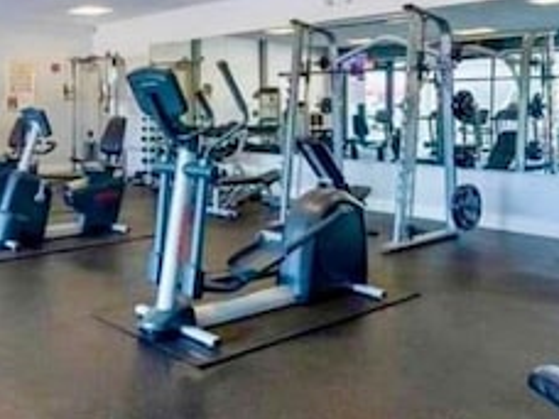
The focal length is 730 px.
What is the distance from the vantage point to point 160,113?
345 centimetres

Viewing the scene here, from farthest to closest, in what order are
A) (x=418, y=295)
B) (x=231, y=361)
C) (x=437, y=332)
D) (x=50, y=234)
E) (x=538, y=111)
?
(x=538, y=111) → (x=50, y=234) → (x=418, y=295) → (x=437, y=332) → (x=231, y=361)

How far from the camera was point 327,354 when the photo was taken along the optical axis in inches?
142

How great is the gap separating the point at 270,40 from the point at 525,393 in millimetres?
10386

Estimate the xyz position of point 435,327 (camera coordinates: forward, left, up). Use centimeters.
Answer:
(418, -78, -62)

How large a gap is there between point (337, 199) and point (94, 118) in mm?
8637

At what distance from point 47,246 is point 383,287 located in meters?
2.68

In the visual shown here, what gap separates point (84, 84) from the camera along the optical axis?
39.6ft

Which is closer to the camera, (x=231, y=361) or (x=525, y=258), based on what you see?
(x=231, y=361)

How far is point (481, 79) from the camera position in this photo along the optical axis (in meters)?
12.4

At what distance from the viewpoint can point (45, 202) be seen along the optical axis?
227 inches

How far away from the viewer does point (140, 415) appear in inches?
107

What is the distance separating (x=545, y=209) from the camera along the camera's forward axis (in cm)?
743

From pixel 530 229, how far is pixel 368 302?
11.3ft

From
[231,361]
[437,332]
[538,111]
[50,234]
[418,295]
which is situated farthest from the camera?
[538,111]

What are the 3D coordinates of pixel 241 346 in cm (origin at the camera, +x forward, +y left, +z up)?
(359, 21, -66)

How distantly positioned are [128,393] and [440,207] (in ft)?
19.1

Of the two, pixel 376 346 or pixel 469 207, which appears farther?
pixel 469 207

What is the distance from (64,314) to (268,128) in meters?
6.47

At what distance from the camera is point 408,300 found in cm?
471

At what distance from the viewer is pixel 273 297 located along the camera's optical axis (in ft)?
14.2

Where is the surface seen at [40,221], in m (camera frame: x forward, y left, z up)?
(5.76, 1.98, -0.10)

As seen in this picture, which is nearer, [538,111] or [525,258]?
[525,258]
